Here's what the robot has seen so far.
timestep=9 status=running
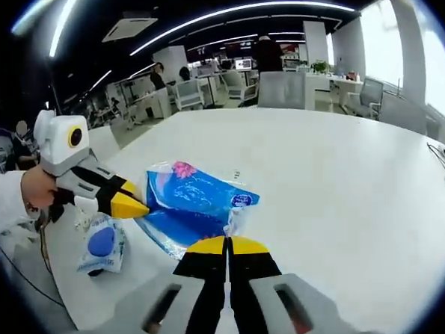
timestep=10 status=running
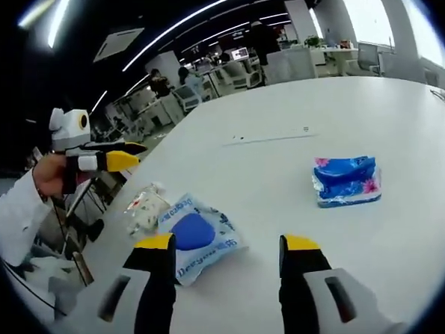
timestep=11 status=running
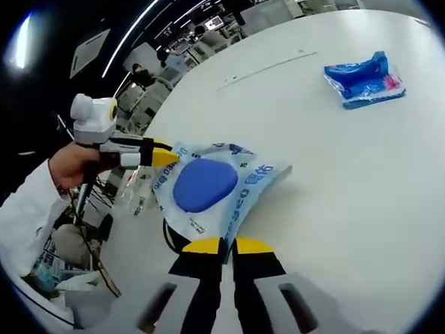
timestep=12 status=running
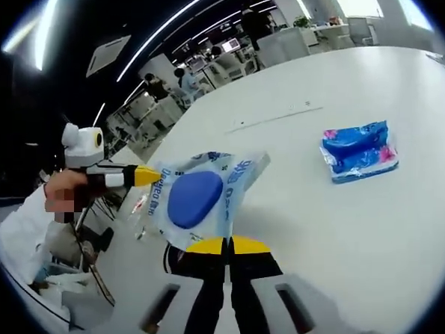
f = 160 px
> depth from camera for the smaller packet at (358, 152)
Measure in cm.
I'd estimate 17.8 cm.
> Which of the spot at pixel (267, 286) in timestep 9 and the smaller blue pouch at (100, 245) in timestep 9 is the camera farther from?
My answer is the smaller blue pouch at (100, 245) in timestep 9.
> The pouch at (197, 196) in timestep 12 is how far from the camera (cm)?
17.9 cm, roughly.
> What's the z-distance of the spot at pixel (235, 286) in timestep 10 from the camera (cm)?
Somewhere near 18.3 cm.
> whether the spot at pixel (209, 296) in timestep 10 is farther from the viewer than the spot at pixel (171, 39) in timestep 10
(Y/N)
N.
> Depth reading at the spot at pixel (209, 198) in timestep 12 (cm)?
About 16.4 cm from the camera.
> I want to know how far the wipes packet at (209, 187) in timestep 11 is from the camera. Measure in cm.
It's about 16.8 cm away.
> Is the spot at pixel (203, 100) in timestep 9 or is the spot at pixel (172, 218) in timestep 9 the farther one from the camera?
It would be the spot at pixel (203, 100) in timestep 9.
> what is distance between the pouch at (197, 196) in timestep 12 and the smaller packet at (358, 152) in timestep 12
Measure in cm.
24.9 cm
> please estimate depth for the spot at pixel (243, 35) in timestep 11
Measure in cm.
Somewhere near 202.9 cm.
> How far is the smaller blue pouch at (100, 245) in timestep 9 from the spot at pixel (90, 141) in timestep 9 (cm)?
Somewhere around 206.8 cm.
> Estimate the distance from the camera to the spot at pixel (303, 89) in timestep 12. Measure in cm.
Roughly 40.7 cm.
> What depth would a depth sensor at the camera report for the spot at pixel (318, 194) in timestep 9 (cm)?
It's about 30.1 cm away.
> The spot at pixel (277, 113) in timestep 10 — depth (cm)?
Close to 52.6 cm.
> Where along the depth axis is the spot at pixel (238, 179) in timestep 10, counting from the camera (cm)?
Depth: 35.9 cm.
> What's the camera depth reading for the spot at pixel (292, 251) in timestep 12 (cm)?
I'd estimate 16.6 cm.
